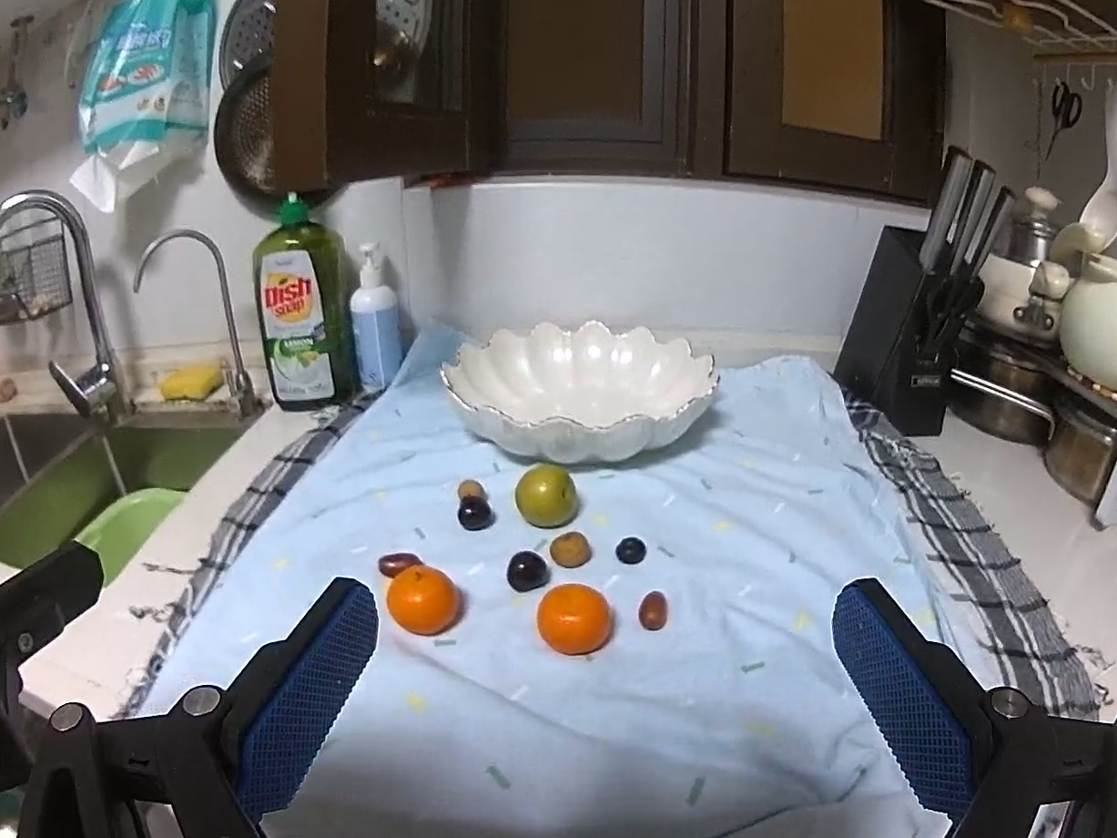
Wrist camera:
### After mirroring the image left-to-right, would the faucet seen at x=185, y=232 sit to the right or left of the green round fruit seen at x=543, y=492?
right

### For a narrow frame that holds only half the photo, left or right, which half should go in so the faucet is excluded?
right

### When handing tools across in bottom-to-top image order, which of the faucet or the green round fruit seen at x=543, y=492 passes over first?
the green round fruit

